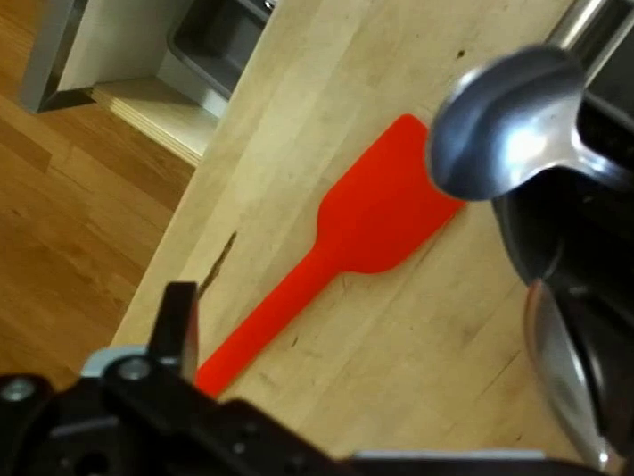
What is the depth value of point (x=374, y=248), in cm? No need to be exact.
36 centimeters
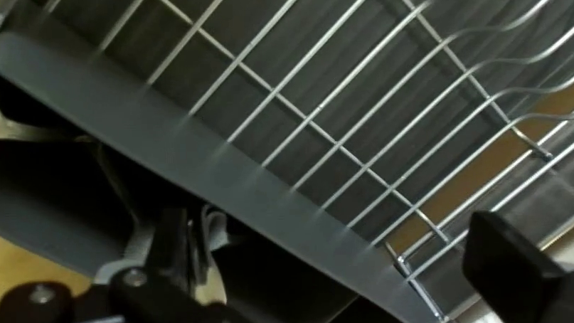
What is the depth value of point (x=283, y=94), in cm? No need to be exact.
31 centimeters
